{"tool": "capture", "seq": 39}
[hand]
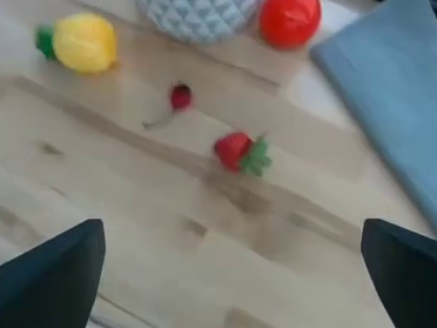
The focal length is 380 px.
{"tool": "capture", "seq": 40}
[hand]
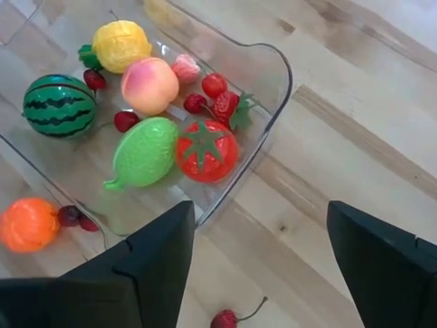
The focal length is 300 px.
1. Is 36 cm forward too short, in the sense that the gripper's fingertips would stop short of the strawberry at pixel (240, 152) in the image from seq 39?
No.
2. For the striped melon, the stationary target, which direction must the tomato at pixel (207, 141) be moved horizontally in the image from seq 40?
left
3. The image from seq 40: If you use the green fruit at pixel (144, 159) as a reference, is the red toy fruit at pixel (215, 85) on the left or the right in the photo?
right
